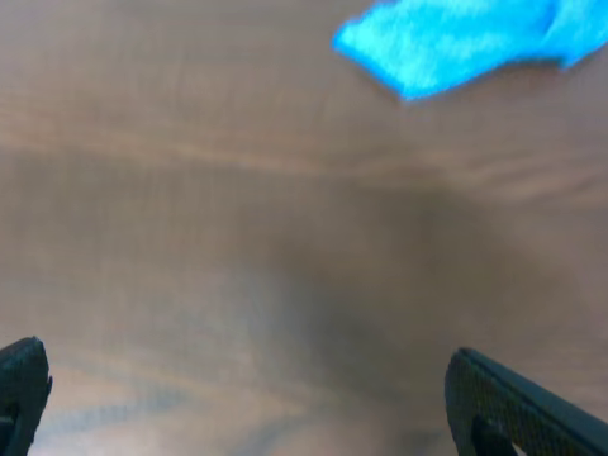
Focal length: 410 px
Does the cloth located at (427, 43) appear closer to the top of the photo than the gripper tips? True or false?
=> true
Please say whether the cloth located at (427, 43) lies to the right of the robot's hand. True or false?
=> true
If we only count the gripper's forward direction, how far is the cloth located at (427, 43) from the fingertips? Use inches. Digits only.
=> 13.8
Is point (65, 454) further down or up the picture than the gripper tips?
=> down
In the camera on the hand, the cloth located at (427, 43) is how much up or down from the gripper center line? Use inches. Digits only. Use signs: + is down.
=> -2.7
